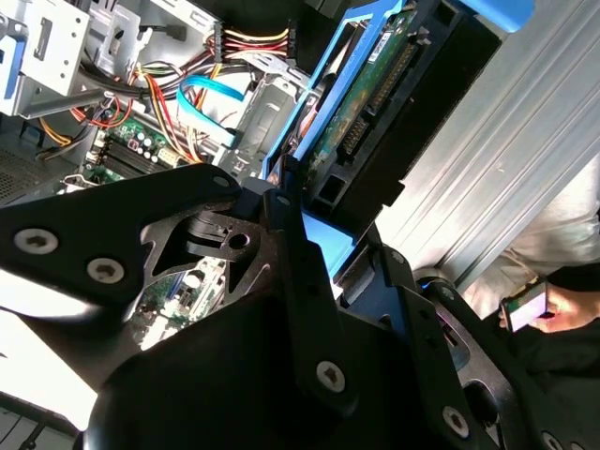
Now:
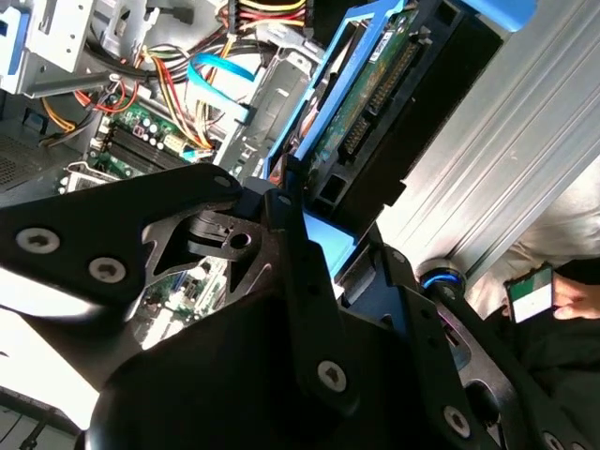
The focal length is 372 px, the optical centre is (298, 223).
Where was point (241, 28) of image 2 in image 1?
[227, 57]
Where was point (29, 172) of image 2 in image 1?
[26, 187]
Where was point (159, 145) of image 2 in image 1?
[154, 158]
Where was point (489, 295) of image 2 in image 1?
[481, 301]
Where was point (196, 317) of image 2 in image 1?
[191, 323]
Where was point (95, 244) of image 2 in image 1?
on the gripper
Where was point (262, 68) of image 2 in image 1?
[250, 90]
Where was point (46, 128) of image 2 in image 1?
[43, 142]
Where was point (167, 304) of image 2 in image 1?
[162, 311]
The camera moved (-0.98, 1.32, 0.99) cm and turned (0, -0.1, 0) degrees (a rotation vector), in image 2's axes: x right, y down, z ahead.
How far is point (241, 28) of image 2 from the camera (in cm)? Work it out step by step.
In image 1: (227, 57)
Lens distortion: small
Without the rotation = (227, 57) rotated by (0, 0.1, 0) degrees = (228, 57)
Shift in y = 57 − 28 = 29 px
Pixels from centre = 57 − 223 = -166 px
Depth = (focal length × move down − pixels from centre × move ahead) / shift = (372 × 1.32 − (-166) × 0.99) / 29 = (491.04 − (-164.34)) / 29 = 655.38 / 29 = 22.6 cm
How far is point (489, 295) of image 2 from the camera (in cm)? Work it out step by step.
In image 1: (481, 301)
Lens distortion: small
Without the rotation = (481, 301) rotated by (0, 0.1, 0) degrees = (482, 301)
Shift in x = 482 − 489 = -7 px, too small to triangulate
Estimated depth ≈ 73.8 cm
